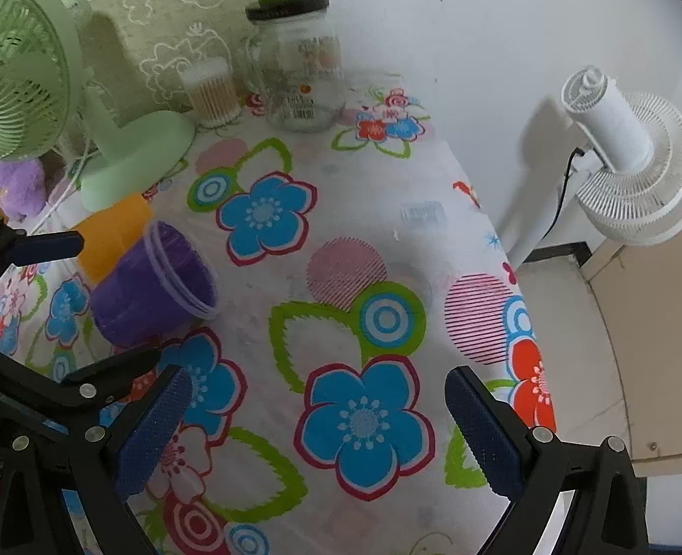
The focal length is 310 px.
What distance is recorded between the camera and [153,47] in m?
0.254

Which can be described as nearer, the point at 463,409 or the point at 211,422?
the point at 463,409

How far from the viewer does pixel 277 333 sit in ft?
0.629

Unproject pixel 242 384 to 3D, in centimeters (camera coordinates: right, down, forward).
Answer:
(-6.1, 6.7, 17.7)

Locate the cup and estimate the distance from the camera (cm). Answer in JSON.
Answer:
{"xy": [151, 289], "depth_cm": 14.7}

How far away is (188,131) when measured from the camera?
303 mm

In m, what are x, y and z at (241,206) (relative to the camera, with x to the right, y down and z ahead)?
(-0.084, -0.061, 0.247)

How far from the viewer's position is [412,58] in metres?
0.348

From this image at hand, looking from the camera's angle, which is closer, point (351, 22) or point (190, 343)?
point (190, 343)

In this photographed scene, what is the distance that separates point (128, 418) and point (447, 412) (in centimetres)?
16.3

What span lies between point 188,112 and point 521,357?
1.536ft

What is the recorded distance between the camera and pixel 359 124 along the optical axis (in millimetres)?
292

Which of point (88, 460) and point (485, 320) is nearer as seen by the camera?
point (88, 460)

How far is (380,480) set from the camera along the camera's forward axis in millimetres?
146

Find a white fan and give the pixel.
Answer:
(634, 160)

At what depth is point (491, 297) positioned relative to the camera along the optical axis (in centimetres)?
19.5

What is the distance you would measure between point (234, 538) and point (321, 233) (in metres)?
0.222

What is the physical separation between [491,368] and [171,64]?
47.8cm

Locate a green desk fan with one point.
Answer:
(12, 70)

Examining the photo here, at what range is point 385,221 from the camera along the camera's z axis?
229 mm
